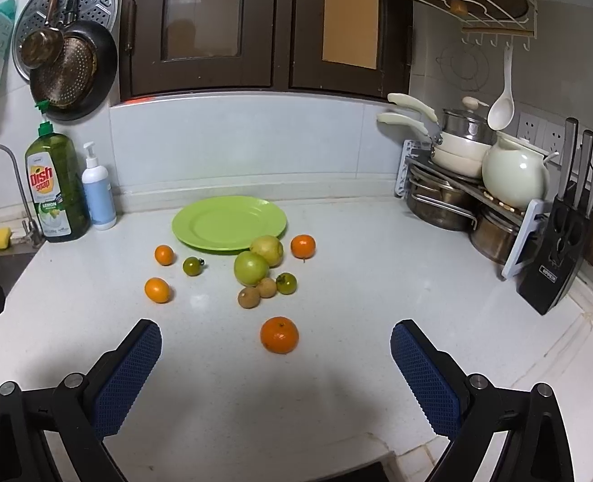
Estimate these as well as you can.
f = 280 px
Depth estimate for the spot at (240, 48), please.
A: 52.4 centimeters
B: 28.4 centimeters
A
How far is the spot at (240, 48) to the spot at (495, 328)?
A: 22.7 centimeters
B: 41.1 centimeters
C: 12.5 centimeters
D: 74.6 centimeters
D
Please report the distance between the lens and the spot at (78, 202).
A: 25.3 centimeters
B: 43.4 centimeters
B
closer to camera: the spot at (161, 10) or the spot at (473, 50)?
A: the spot at (473, 50)
B: the spot at (161, 10)
B
Find the real distance, not the image one, between the spot at (473, 50) and the spot at (126, 63).
A: 123.5 centimeters
B: 86.4 centimeters
B
Which is closer to where the photo was taken from, the spot at (178, 177) or the spot at (495, 328)?
A: the spot at (178, 177)
B: the spot at (495, 328)
B
Checking: how far is the spot at (126, 63) from my camera right now?
A: 45.0 centimeters
B: 150.6 centimeters
C: 67.3 centimeters
D: 100.7 centimeters
A
Distance, the spot at (178, 177) to the spot at (161, 10)?
A: 175.5 centimeters
B: 361.0 centimeters
C: 85.3 centimeters
D: 41.5 centimeters
D
